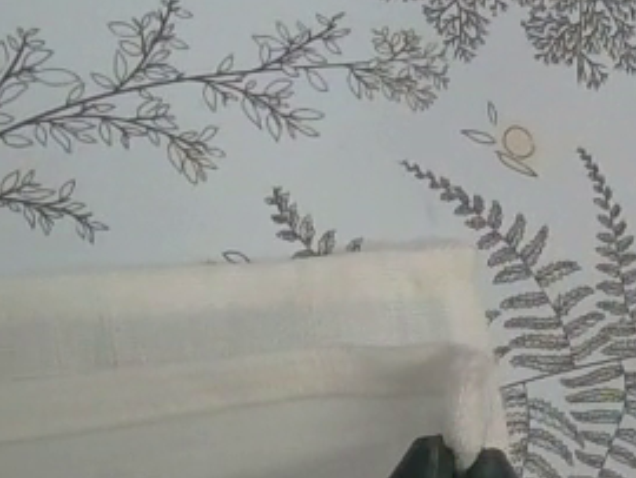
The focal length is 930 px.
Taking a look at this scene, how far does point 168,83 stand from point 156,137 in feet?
0.036

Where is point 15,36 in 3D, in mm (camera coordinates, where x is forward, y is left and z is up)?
(176, 52, 35)

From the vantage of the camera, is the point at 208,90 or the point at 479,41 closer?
the point at 208,90

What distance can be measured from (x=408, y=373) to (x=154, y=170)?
61 mm

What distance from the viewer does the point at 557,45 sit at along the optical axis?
210 millimetres

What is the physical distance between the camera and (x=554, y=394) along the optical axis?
189 millimetres

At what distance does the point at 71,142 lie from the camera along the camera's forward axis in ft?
0.572

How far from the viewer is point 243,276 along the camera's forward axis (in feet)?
0.577

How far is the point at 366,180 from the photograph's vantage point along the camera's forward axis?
18.9 centimetres

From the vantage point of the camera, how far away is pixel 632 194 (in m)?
0.207

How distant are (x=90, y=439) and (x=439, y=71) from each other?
0.102m

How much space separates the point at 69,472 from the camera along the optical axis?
16.2 cm

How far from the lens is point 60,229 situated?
0.170 m

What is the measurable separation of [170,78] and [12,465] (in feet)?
0.245

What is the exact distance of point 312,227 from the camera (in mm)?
183

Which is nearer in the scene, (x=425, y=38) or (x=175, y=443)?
(x=175, y=443)

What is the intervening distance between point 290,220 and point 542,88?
67mm

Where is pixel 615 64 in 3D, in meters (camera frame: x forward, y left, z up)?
(0.214, -0.070, 0.041)

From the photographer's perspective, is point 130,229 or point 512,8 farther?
point 512,8

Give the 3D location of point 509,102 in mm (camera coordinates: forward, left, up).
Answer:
(203, -42, 30)

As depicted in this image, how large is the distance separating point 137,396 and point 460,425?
0.064 meters
